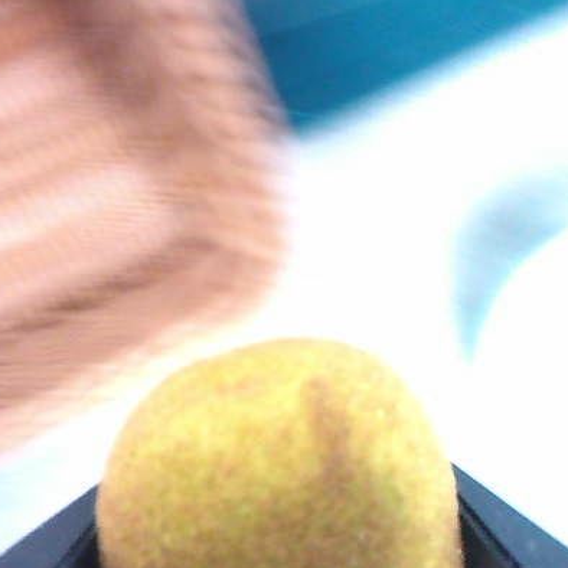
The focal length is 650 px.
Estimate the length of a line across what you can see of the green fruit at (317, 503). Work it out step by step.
True size ≈ 5.0 cm
Opposite edges: (98, 503), (456, 503)
Apparent size = 456 - 98 = 358 px
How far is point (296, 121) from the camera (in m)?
0.274
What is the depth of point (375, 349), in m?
0.292
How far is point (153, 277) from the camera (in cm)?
26.1
